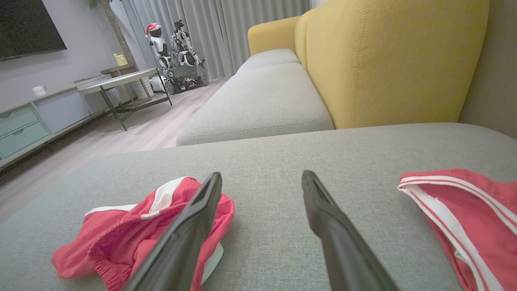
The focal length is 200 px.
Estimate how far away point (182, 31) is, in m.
3.02
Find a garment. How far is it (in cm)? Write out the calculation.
Location: (467, 203)
Edge pixels: (457, 169), (457, 276)
Apparent size = 276 - 169 = 107 px
Physical size ≈ 11.0 cm
Depth = focal length · physical size / apparent size = 200 · 11.0 / 107 = 20.6 cm
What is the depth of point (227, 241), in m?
0.25
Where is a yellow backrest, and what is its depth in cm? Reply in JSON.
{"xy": [394, 49], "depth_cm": 43.8}
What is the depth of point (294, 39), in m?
2.46
